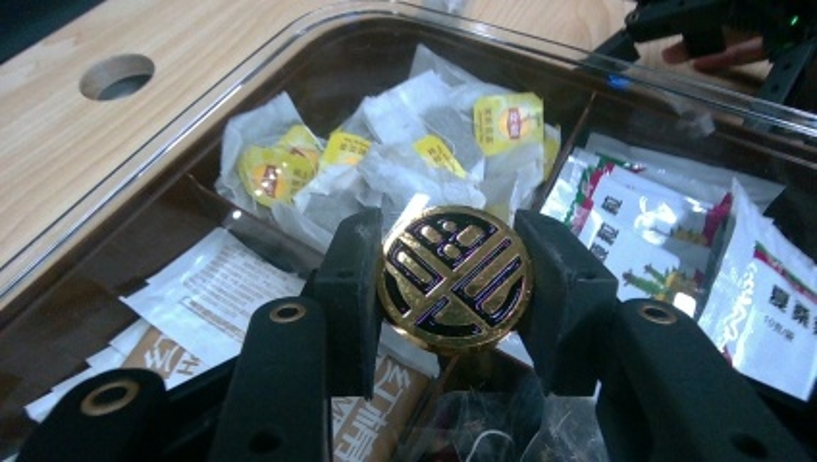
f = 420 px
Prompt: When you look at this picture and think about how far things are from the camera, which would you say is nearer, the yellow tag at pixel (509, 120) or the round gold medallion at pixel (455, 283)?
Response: the round gold medallion

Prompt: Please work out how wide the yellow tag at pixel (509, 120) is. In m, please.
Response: ~0.032 m

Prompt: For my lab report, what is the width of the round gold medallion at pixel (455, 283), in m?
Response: ~0.032 m

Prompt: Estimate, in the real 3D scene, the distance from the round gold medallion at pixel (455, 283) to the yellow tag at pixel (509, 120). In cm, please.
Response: ~13.3 cm

